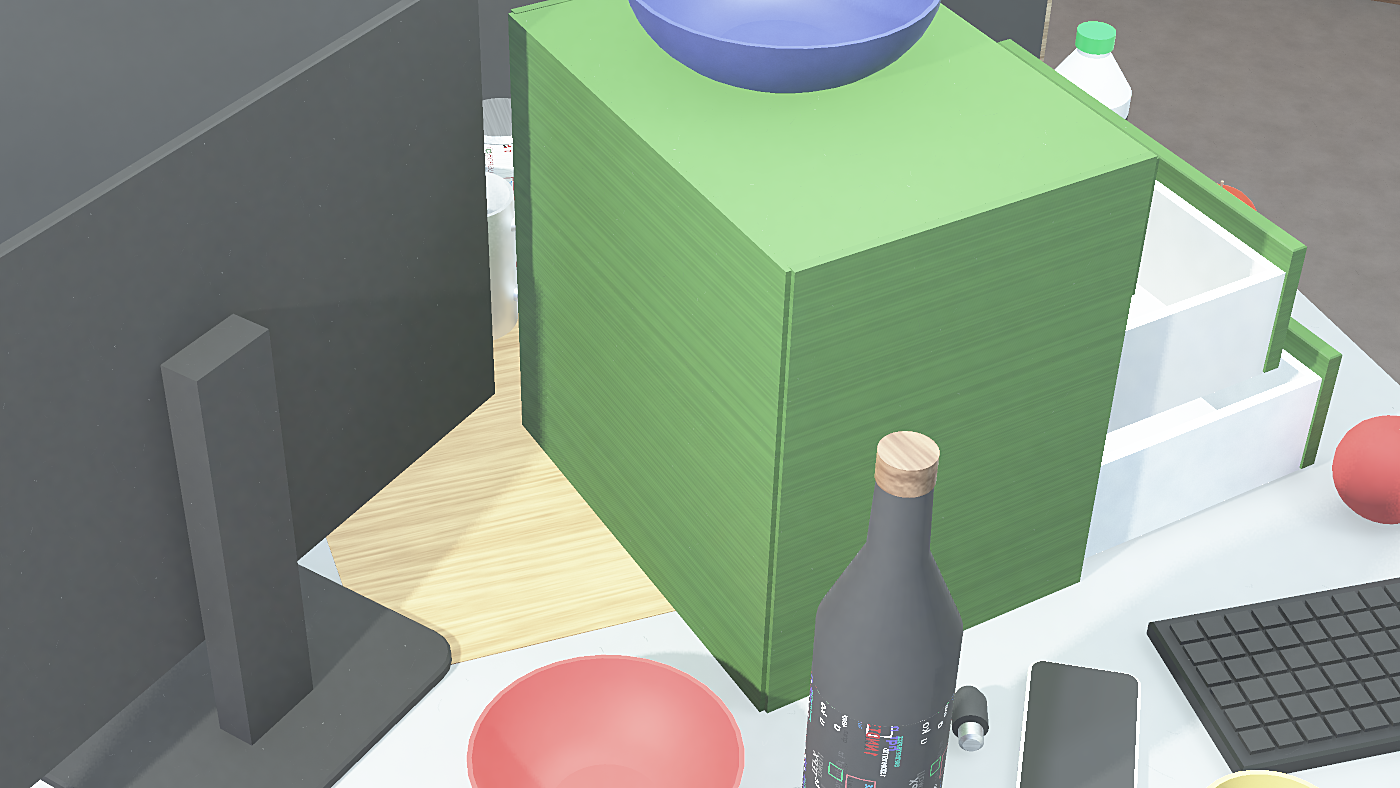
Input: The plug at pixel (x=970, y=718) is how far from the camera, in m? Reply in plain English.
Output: From where the picture was taken, the plug at pixel (x=970, y=718) is about 1.27 m away.
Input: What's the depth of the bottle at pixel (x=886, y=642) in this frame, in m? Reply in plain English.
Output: The distance between the lens and the bottle at pixel (x=886, y=642) is 1.06 m.
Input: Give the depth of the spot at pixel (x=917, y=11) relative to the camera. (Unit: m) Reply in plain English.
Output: The spot at pixel (x=917, y=11) lies at roughly 1.26 m from the camera.
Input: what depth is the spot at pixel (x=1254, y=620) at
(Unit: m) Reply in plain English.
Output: From the viewpoint of this photo, the spot at pixel (x=1254, y=620) is 1.34 m away.
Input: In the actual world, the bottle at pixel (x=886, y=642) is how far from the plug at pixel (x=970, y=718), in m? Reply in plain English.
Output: The direct distance between the bottle at pixel (x=886, y=642) and the plug at pixel (x=970, y=718) works out to 0.23 m.
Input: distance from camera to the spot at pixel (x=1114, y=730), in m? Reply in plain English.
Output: The camera sees the spot at pixel (x=1114, y=730) at a depth of 1.28 m.
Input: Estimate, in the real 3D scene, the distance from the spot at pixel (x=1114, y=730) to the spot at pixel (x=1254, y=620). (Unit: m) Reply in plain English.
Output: The real-world distance between the spot at pixel (x=1114, y=730) and the spot at pixel (x=1254, y=620) is approximately 0.14 m.
